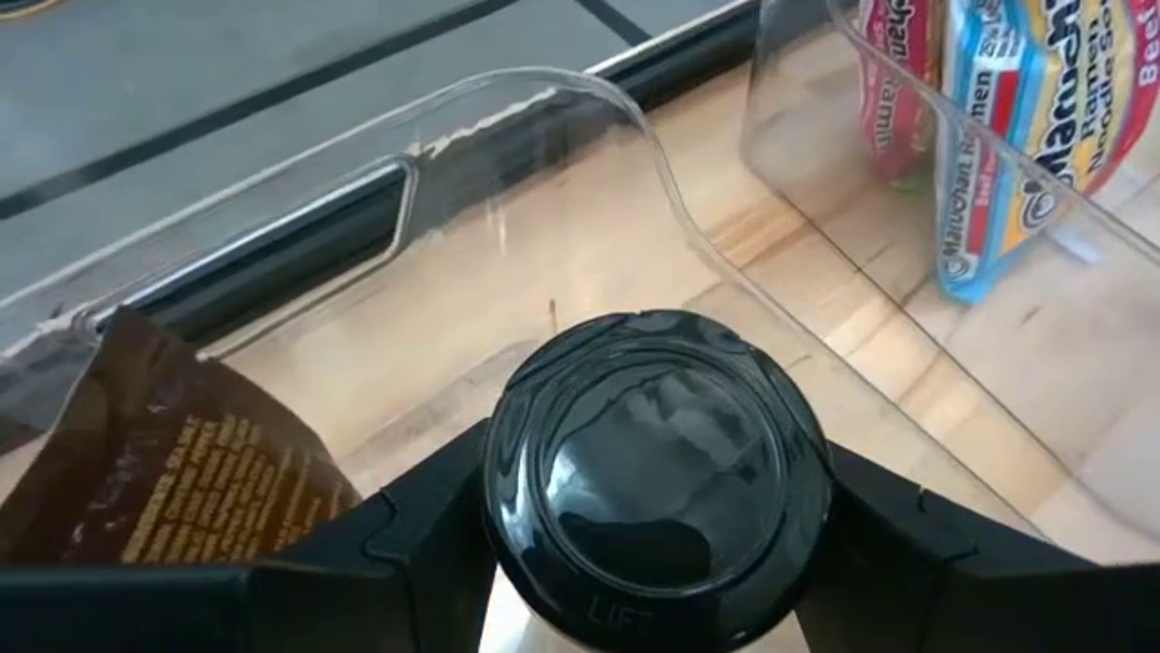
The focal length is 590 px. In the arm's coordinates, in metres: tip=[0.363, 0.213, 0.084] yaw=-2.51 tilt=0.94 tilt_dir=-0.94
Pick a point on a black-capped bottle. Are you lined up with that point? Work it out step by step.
Black-capped bottle: pixel (657, 461)
Where the gripper would land, going straight down: (638, 435)
Offset right in the picture ≈ -0.002 m
Offset up in the picture ≈ -0.017 m
Picture right, in the arm's axes = (cos(yaw), sin(yaw)) = (cos(-2.51), sin(-2.51)) = (-0.807, -0.590)
Picture up, in the arm's axes = (-sin(yaw), cos(yaw)) = (0.590, -0.807)
Move = offset right × picture right + offset up × picture up = -0.002 × (-0.807, -0.590) + (-0.017) × (0.590, -0.807) = (-0.008, 0.015) m
Goal = tip + move = (0.363, 0.213) + (-0.008, 0.015) = (0.355, 0.228) m
Length of the move = √((-0.008)² + 0.015²) = 0.017 m
Lined up (within 0.02 m)? 0.017 < 0.02, so yes
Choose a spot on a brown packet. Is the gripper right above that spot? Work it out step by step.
Brown packet: pixel (154, 461)
Where the gripper would land, going straight down: (638, 435)
Offset right in the picture ≈ -0.073 m
Offset up in the picture ≈ -0.013 m
Picture right, in the arm's axes = (cos(yaw), sin(yaw)) = (cos(-2.51), sin(-2.51)) = (-0.807, -0.590)
Picture up, in the arm's axes = (-sin(yaw), cos(yaw)) = (0.590, -0.807)
Move = offset right × picture right + offset up × picture up = -0.073 × (-0.807, -0.590) + (-0.013) × (0.590, -0.807) = (0.051, 0.054) m
Goal = tip + move = (0.363, 0.213) + (0.051, 0.054) = (0.414, 0.267) m
Length of the move = √(0.051² + 0.054²) = 0.074 m
Lined up (within 0.02 m)? 0.074 ≥ 0.02, so no
